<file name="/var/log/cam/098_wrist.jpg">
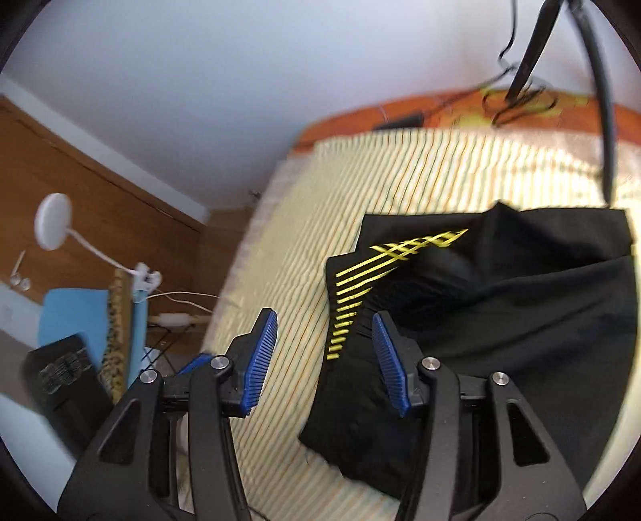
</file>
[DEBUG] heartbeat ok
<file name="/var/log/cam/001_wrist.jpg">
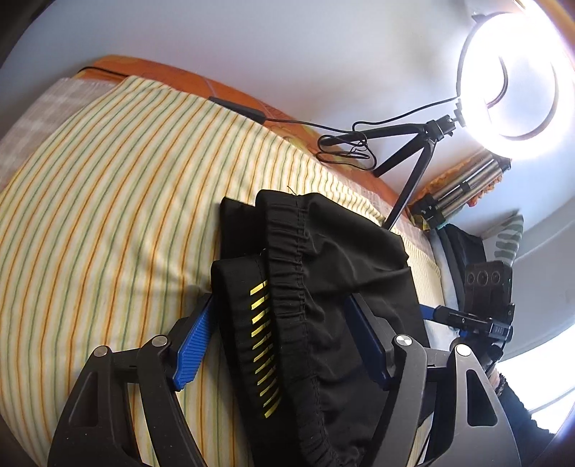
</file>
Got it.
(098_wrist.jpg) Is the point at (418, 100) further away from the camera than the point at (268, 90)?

no

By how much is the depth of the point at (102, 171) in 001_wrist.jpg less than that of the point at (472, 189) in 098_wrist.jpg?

6.9 centimetres

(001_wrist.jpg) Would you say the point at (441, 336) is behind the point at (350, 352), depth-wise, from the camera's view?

yes

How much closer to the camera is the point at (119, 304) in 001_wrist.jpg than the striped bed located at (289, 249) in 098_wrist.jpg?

20.0 centimetres

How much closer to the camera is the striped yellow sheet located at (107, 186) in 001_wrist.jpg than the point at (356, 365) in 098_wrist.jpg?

6.1 centimetres

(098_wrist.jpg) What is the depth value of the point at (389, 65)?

approx. 24.4 centimetres

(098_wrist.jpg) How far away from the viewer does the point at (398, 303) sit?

approx. 16.6 centimetres

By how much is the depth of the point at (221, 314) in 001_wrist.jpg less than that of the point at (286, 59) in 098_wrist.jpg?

17.7 centimetres

